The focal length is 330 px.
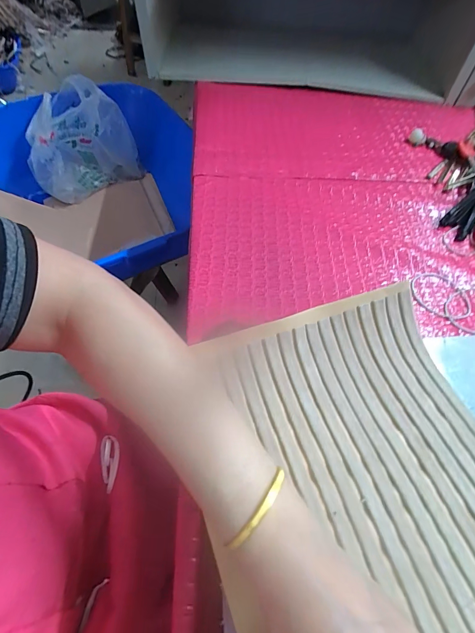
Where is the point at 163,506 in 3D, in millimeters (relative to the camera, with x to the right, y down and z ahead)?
(-82, 211, 367)

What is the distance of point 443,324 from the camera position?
363 millimetres

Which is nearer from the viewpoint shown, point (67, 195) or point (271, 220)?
point (271, 220)

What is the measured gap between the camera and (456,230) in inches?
17.28

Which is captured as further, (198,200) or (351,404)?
(198,200)

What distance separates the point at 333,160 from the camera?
19.90 inches

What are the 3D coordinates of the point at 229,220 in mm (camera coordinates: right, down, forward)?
(-10, -128, 439)

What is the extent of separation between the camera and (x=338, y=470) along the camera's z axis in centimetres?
24.1

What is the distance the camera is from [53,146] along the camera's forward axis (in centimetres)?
79.1

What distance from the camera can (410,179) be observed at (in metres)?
0.492

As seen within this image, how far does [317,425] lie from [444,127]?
0.594 metres

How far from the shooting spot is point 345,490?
23.4 cm

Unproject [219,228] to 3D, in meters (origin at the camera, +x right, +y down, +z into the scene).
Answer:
(-0.024, -0.116, 0.432)

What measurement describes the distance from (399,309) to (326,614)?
0.223 meters

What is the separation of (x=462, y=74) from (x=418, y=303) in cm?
51.2

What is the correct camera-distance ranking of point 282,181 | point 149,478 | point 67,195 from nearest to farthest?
point 149,478 → point 282,181 → point 67,195

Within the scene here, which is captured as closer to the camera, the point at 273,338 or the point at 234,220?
the point at 273,338

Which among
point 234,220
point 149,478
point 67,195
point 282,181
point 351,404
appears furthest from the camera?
point 67,195

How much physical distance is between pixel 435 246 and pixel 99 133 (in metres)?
0.777

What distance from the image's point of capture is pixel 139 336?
0.698 feet

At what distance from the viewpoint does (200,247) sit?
41.1cm

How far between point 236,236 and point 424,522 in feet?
1.121

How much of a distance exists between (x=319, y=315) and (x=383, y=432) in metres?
0.104
